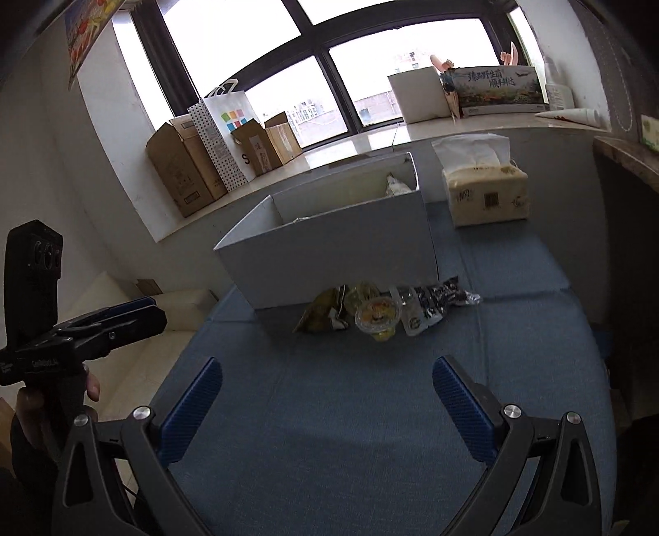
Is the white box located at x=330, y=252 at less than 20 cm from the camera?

Nope.

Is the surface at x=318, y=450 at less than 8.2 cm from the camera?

Nope.

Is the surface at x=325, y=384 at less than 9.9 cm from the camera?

Nope.

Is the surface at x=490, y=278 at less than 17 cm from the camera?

Nope.

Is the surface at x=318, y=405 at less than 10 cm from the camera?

Nope.

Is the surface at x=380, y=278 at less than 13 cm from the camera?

Nope.

